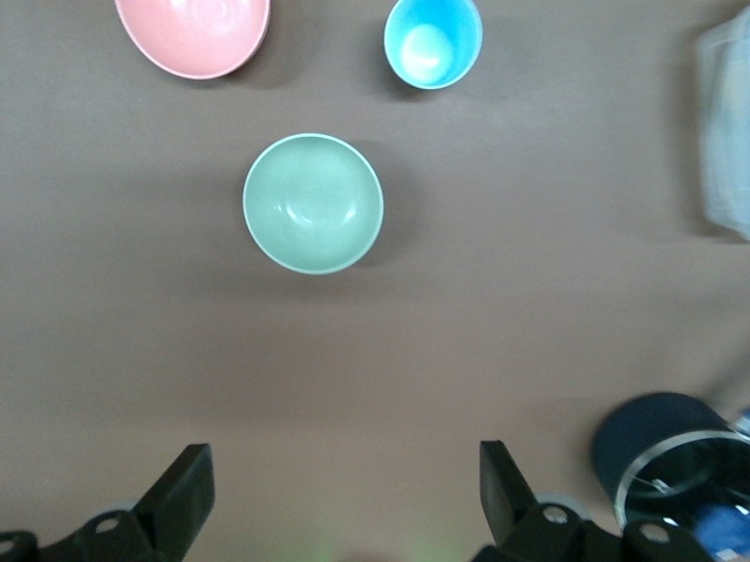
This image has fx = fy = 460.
1. Find the left/right offset of the blue bowl at <434, 35> relative to the tips of the gripper. (in cm) Return JSON. Positive means left.
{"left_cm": -6.8}
2. Along the gripper's pointing direction, how far is the fingertip plane from the blue bowl at <434, 35>, in cm? Return JSON.
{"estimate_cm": 30.2}
3. Which way, up or down in its own camera frame, should the end effector shift to point directly at the blue bowl at <434, 35>? Return JSON.
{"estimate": "up"}
